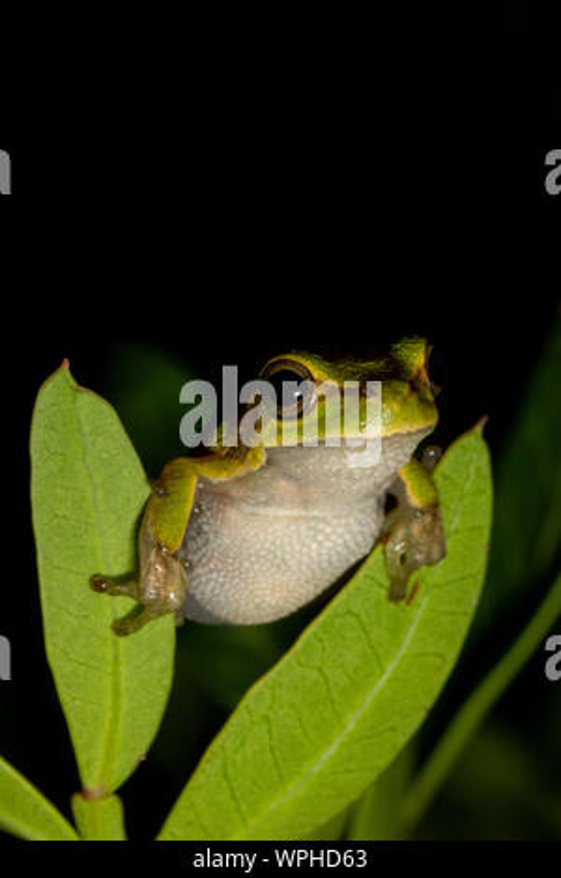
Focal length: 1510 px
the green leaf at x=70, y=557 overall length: 0.035 metres.
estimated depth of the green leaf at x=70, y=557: 0.125 metres.
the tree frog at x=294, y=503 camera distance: 0.151 metres.
